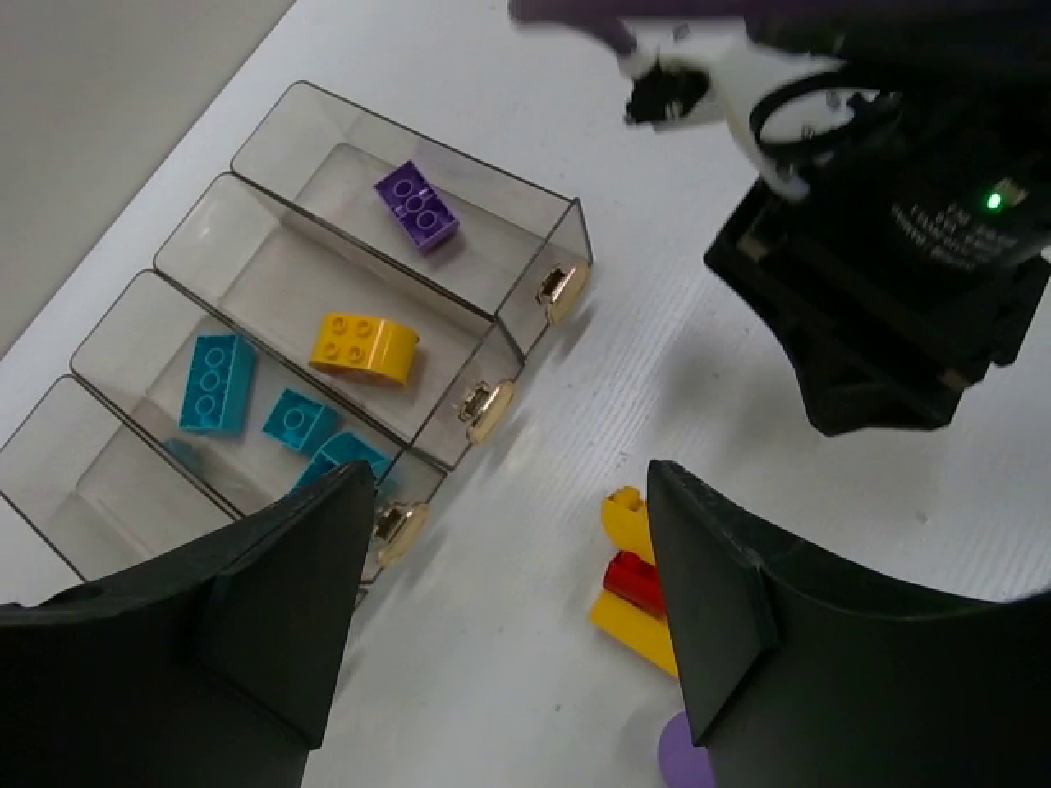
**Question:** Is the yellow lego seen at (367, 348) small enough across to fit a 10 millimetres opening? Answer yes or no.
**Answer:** no

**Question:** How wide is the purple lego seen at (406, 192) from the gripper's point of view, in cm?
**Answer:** That'd be about 2.9 centimetres.

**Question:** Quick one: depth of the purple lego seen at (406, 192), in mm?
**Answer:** 428 millimetres or so.

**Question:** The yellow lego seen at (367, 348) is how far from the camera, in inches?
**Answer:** Maybe 14.5 inches.

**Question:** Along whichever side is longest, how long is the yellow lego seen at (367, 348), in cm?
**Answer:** Around 5.7 centimetres, longest side.

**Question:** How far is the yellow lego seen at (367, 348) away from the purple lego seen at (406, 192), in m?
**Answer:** Roughly 0.126 metres in a straight line.

